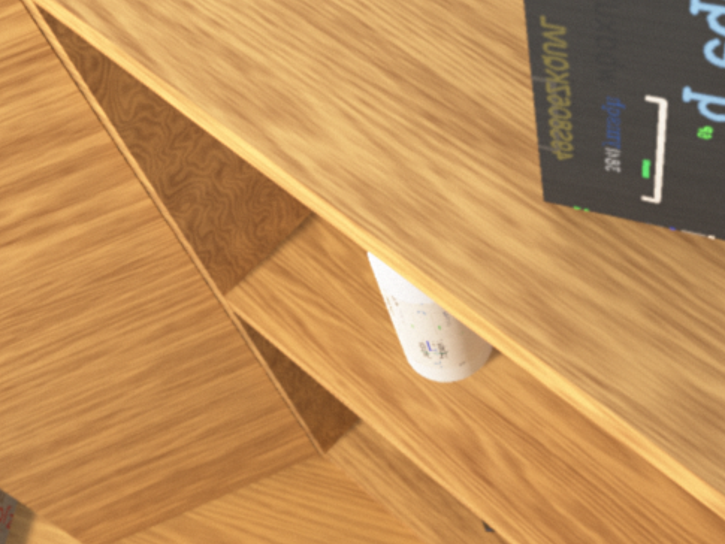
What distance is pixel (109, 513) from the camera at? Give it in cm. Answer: 74.7 cm
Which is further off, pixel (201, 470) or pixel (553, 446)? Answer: pixel (201, 470)
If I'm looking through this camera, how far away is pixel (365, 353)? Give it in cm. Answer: 54.6 cm
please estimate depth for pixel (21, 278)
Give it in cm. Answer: 51.9 cm
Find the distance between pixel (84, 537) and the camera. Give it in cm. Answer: 76.3 cm
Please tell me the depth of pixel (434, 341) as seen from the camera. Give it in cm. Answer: 49.2 cm
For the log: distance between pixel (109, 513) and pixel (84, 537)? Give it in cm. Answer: 3.2 cm
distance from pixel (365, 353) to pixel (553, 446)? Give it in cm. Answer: 10.1 cm
